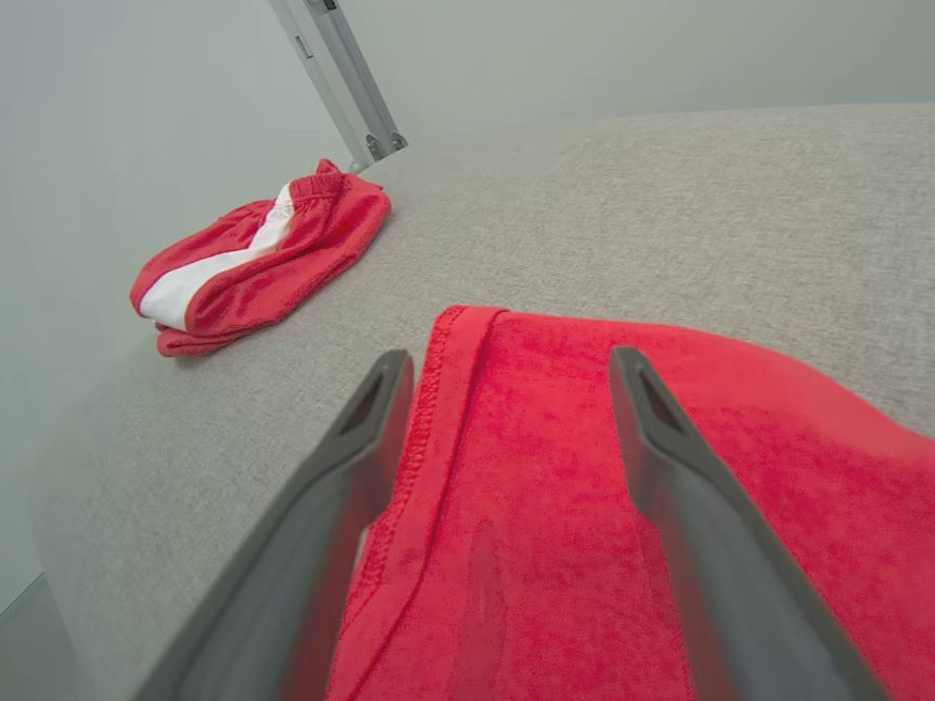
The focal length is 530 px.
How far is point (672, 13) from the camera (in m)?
0.610
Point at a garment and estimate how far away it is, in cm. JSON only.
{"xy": [218, 287], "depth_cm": 33.9}
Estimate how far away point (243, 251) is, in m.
0.374
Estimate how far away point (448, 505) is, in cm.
15.7
